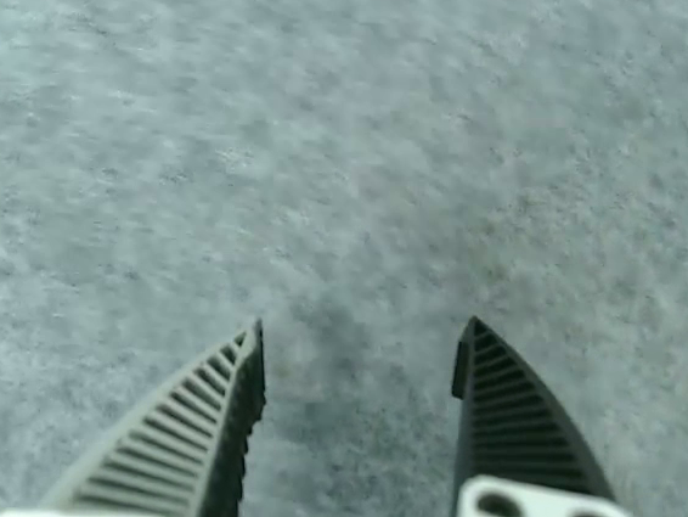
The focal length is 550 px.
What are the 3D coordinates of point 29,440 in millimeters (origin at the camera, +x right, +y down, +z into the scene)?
(-83, 48, 143)

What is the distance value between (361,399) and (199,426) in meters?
0.076

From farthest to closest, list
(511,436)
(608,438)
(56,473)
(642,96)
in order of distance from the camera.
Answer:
(642,96) > (608,438) > (56,473) > (511,436)

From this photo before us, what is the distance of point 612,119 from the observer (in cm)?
20.7

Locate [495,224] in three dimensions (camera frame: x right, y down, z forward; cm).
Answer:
(5.1, -1.1, 18.6)

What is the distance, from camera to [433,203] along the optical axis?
0.183 m

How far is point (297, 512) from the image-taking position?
0.151 metres

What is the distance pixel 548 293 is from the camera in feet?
0.602

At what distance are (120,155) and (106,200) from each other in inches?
0.60

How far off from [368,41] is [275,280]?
9.3 centimetres

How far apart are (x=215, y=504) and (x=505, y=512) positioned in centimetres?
4.4

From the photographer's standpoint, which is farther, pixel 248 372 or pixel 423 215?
pixel 423 215

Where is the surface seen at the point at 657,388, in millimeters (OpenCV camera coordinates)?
(102, 43, 182)

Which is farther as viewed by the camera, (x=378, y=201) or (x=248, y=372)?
(x=378, y=201)

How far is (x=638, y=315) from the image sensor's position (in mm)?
188

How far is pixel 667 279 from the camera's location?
0.193 meters

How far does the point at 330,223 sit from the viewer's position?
174mm

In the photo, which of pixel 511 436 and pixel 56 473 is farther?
pixel 56 473

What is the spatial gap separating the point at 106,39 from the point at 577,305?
0.177m

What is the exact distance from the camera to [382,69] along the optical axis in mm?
194

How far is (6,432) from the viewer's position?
0.143 metres

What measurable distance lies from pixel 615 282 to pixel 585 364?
0.031 meters

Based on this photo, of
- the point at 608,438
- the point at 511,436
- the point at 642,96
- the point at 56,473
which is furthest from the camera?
the point at 642,96
